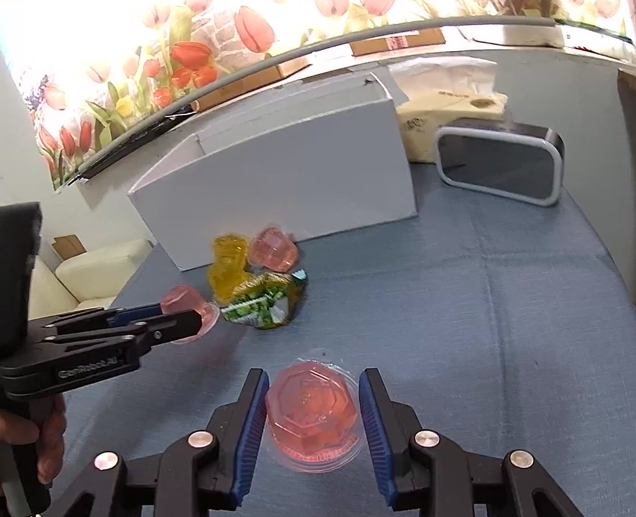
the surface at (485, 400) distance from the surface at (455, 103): 32 cm
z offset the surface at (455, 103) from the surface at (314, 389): 20 cm
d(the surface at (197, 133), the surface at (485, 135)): 41 cm
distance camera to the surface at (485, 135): 26 cm
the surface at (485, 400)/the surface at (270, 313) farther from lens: the surface at (270, 313)
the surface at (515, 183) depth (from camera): 27 cm
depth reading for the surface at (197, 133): 46 cm
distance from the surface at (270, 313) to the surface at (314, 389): 13 cm
